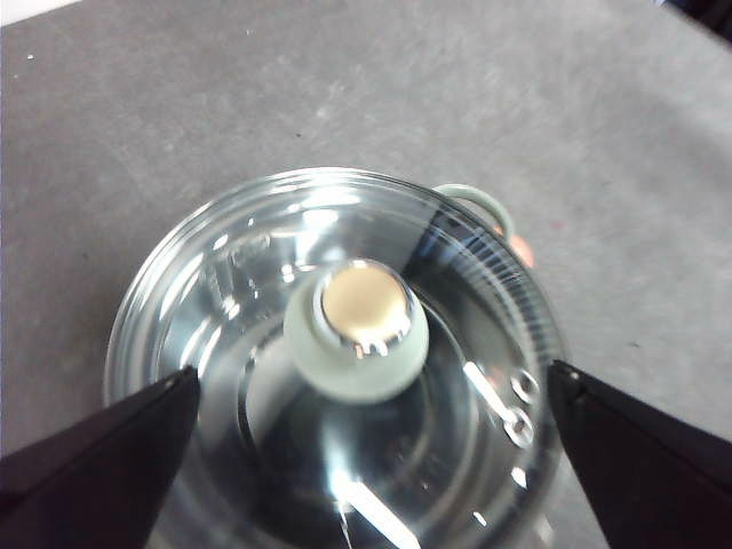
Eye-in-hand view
Can you tell how far the spot at (368, 125) is from the camera?
A: 0.379 metres B: 0.262 metres C: 0.548 metres
C
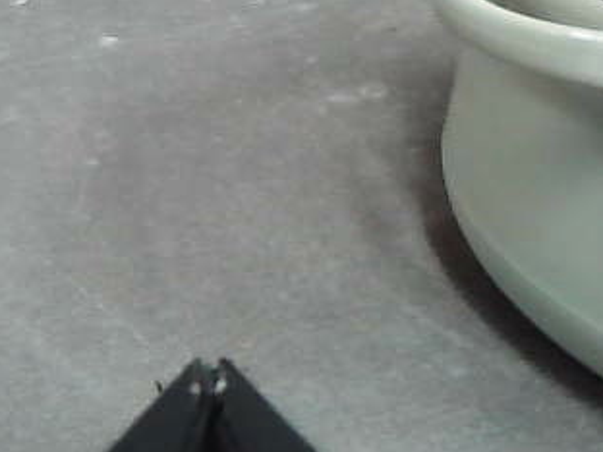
Can you tell how far the spot at (145, 232) is from the camera?
A: 0.499 metres B: 0.746 metres C: 0.334 metres
C
